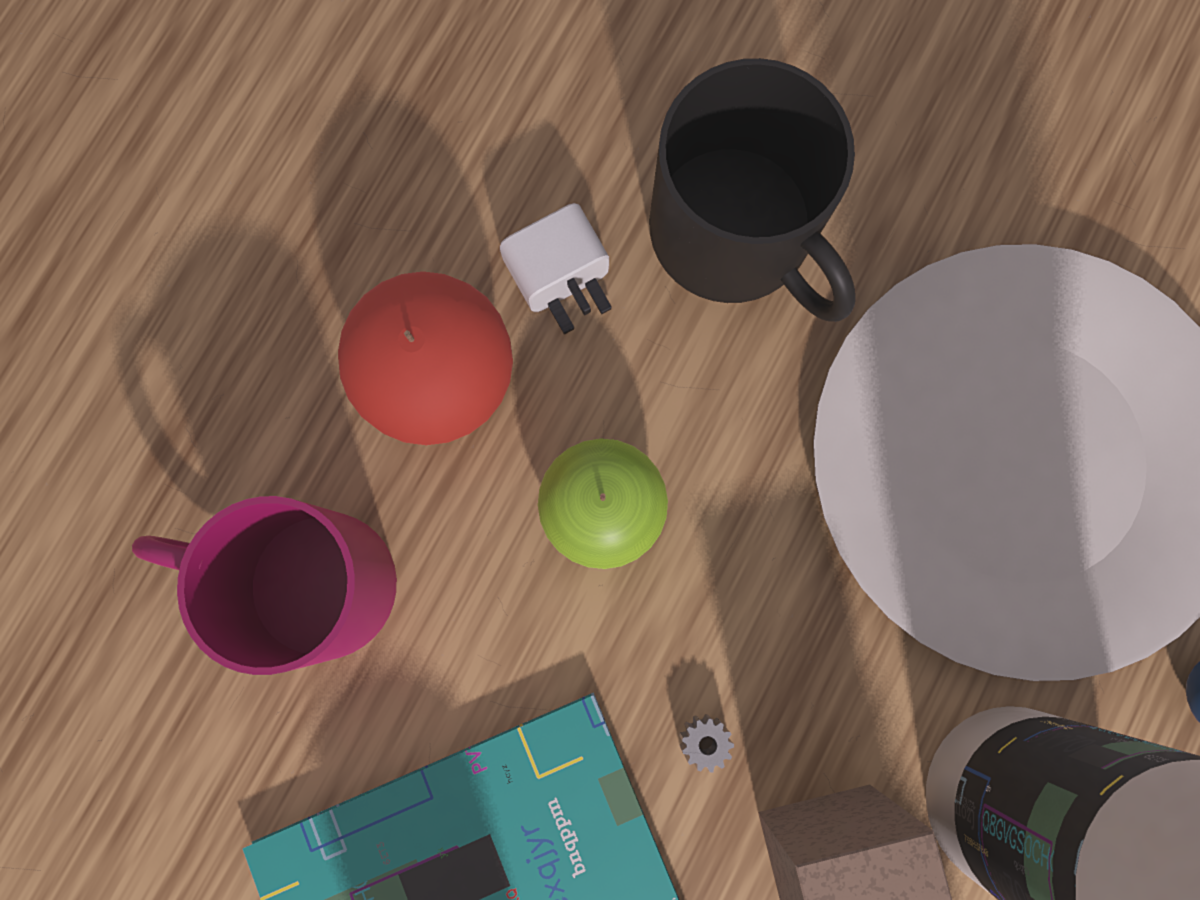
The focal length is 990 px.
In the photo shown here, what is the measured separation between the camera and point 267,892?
1.531 feet

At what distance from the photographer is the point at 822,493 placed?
48.9cm

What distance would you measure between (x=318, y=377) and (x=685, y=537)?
0.677ft

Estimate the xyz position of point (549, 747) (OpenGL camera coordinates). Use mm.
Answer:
(-24, -142, -476)

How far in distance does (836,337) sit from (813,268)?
0.039 metres

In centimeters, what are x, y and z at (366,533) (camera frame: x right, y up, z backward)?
(-11.2, -4.0, -47.5)

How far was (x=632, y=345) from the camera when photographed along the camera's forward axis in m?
0.517

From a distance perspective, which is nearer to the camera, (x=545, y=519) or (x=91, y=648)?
(x=545, y=519)

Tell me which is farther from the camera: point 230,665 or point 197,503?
point 197,503

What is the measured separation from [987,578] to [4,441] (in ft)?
1.654

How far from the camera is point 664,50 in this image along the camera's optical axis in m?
0.539

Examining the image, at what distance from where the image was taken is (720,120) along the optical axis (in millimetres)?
492

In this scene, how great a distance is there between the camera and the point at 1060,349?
1.680 ft

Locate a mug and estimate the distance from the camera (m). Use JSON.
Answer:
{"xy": [753, 182], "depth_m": 0.525}

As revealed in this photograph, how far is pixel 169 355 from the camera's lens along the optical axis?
516 mm

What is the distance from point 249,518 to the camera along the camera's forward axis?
0.443 m

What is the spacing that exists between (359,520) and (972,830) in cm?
31.8

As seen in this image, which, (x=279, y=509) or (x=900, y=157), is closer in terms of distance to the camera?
(x=279, y=509)
